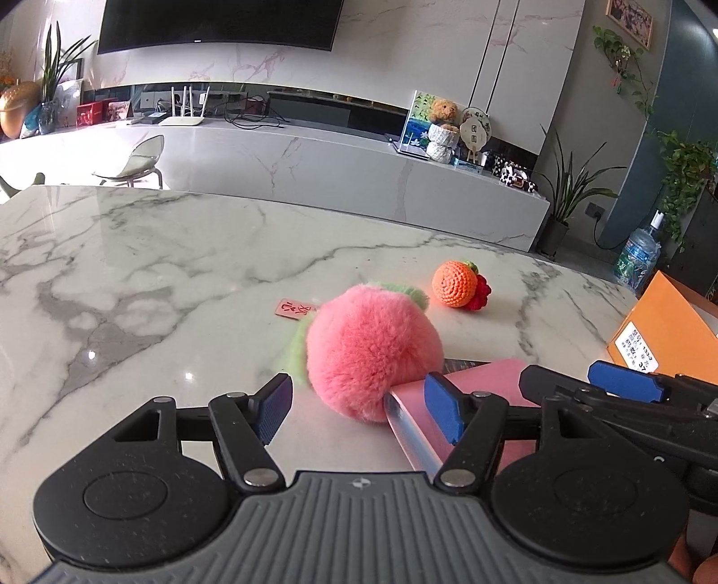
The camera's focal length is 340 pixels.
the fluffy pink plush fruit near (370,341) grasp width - 76 mm.
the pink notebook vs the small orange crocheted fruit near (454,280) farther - The small orange crocheted fruit.
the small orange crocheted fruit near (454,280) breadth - 42 mm.
